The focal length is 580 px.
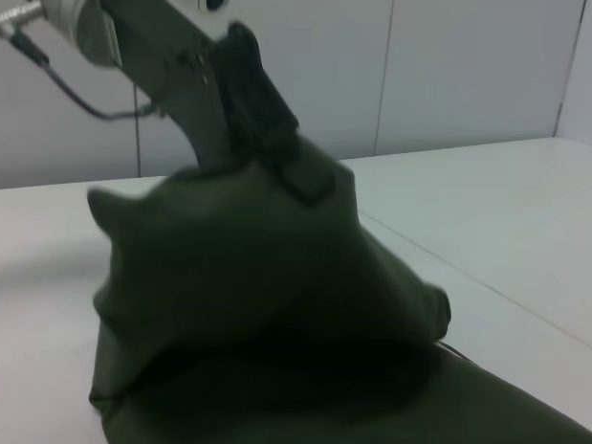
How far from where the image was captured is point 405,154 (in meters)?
0.979

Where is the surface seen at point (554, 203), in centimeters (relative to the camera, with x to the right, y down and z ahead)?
(34.2, -2.5, 77.2)

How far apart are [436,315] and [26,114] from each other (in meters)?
0.573

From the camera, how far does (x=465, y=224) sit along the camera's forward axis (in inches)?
27.04

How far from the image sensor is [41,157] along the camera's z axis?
2.513 ft

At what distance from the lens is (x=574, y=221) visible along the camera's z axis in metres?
0.706

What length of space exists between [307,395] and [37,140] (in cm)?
56.1

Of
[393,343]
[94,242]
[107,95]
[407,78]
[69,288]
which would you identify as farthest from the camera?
[407,78]

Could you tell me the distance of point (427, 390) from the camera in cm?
37.6

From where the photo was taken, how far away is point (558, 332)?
18.25 inches

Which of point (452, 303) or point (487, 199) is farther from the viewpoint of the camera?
point (487, 199)

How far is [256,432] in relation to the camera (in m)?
0.334

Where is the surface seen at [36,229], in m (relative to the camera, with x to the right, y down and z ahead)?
(-0.266, 0.007, 0.602)

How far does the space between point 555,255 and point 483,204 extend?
0.542 ft

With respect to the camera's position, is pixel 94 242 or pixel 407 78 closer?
pixel 94 242

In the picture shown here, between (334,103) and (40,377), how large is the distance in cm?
65.6

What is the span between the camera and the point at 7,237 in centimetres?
58.0

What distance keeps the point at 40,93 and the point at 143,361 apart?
49.8 cm

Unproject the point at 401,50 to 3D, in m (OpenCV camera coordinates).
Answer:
(0.170, -0.278, 0.943)

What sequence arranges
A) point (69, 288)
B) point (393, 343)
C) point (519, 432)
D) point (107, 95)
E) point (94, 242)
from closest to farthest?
point (519, 432) < point (393, 343) < point (69, 288) < point (94, 242) < point (107, 95)

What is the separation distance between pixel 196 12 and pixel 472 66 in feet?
1.636

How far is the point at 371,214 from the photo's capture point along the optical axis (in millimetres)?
700

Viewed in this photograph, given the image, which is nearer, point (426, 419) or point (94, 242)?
point (426, 419)
